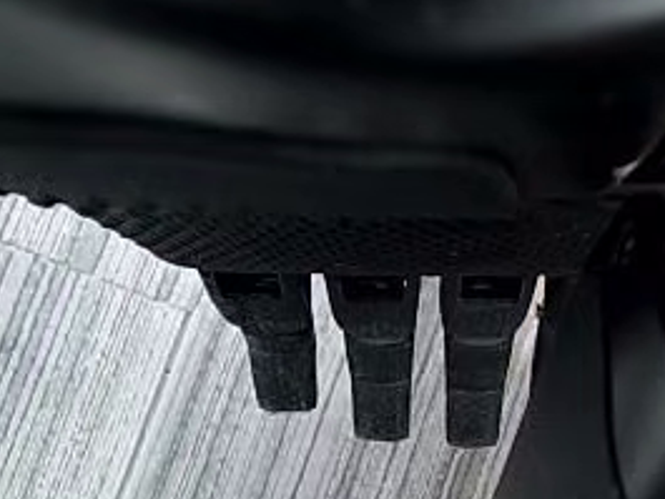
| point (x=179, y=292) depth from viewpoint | 0.609 m |
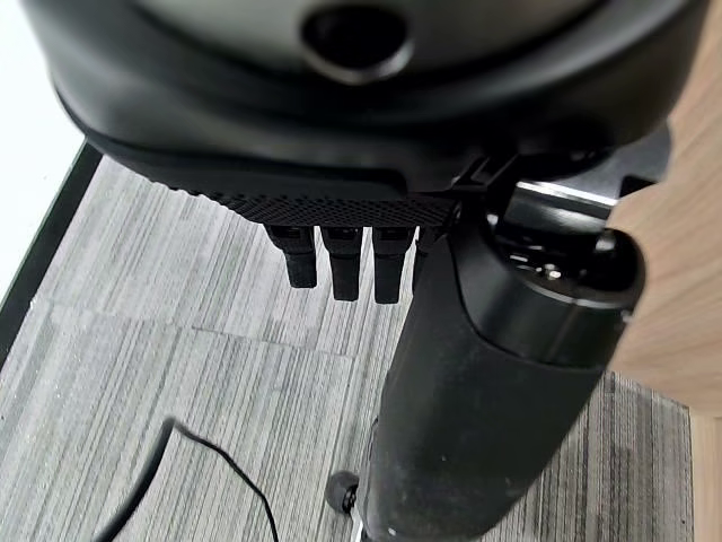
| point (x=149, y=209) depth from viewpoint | 0.702 m |
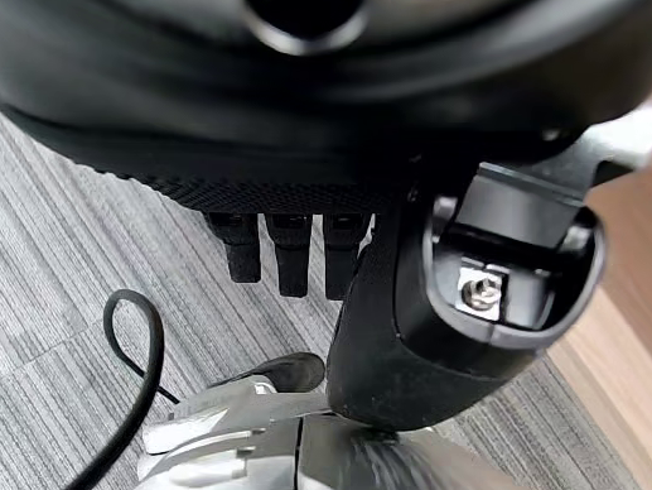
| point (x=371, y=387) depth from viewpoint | 0.083 m |
